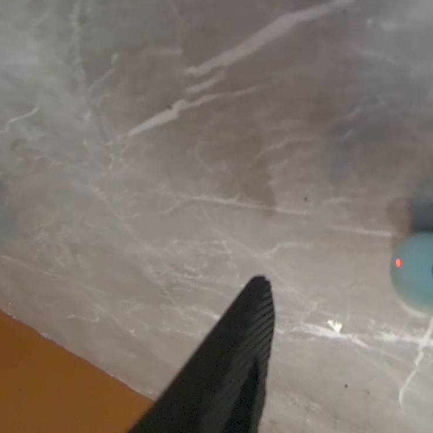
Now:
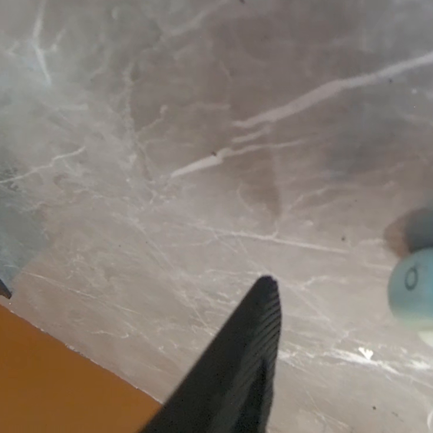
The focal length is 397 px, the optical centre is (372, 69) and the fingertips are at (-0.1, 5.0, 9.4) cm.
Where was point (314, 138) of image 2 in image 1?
[270, 83]
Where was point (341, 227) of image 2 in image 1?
[303, 186]
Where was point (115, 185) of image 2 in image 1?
[72, 149]
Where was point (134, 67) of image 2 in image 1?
[81, 9]
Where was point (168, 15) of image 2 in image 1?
out of view
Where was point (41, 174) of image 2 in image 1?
out of view
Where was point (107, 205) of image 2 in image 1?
[67, 173]
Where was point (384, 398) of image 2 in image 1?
[356, 375]
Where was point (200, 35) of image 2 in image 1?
out of view
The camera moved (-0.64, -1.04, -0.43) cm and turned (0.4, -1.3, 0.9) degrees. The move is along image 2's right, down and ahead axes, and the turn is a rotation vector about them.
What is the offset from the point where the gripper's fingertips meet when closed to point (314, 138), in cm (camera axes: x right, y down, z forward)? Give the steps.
Match in image 1: (270, 83)
Lens distortion: small
Corrected for the turn = (270, 83) rotated by (-0.4, 1.3, -0.9) degrees = (280, 87)
Disparity in y = 87 - 138 = -51 px
Pixels from centre = 87 - 69 = 18 px
Depth = (focal length * move down - pixels from centre * move ahead) / disparity = (397 * (-1.04) - 18 * (-0.43)) / (-51) = (-412.88 - (-7.74)) / (-51) = -405.14 / (-51) = 7.9 cm
Right of the camera = (x - centre x) * depth / focal length = (314 - 372) * 7.9 / 397 = -1.2 cm
Down from the camera = (y - centre y) * depth / focal length = (138 - 69) * 7.9 / 397 = 1.4 cm
From the fingertips = (right, down, depth) - fingertips = (-1.2, 1.4, 7.9) - (-0.1, 5.0, 9.4) = (-1.1, -3.6, -1.5) cm
Between the fingers? no
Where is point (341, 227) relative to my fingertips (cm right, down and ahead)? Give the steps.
Match in image 1: (303, 186)
Lens distortion: small
Corrected for the turn = (303, 186) rotated by (-0.4, 1.3, -0.9) degrees = (314, 190)
Disparity in y = 190 - 227 = -37 px
Pixels from centre = 190 - 69 = 121 px
Depth = (focal length * move down - pixels from centre * move ahead) / disparity = (397 * (-1.04) - 121 * (-0.43)) / (-37) = (-412.88 - (-52.03)) / (-37) = -360.85 / (-37) = 9.8 cm
Right of the camera ~ -0.8 cm
Down from the camera ~ 3.6 cm
From the fingertips = (right, down, depth) - fingertips = (-0.8, 3.6, 9.8) - (-0.1, 5.0, 9.4) = (-0.7, -1.4, 0.4) cm
Between the fingers? maybe
